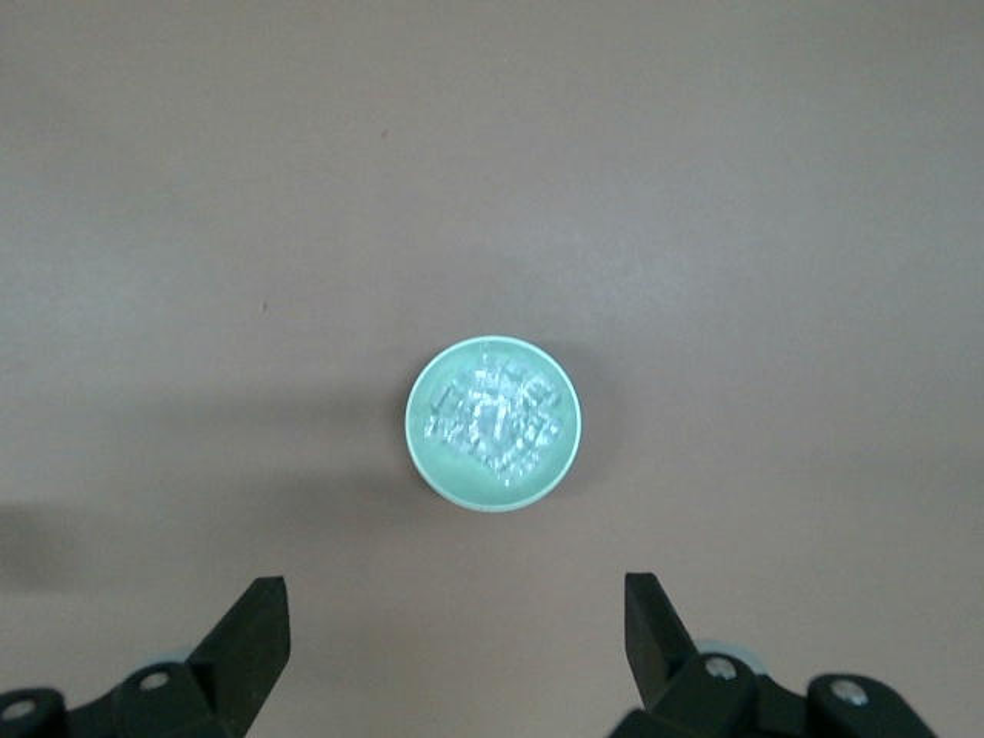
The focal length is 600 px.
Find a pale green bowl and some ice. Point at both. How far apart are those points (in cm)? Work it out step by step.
Pale green bowl: at (458, 477), depth: about 47.7 cm
Ice: at (494, 414), depth: about 48.0 cm
Difference in the image plane: about 5.8 cm
Depth difference = 48.0 - 47.7 = 0.3 cm
Distance = sqrt(difference in the image plane^2 + depth difference^2) = sqrt(5.8^2 + 0.3^2) = 5.8 cm
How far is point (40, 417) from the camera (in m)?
0.512
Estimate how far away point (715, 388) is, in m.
0.500
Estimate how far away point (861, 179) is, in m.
0.484
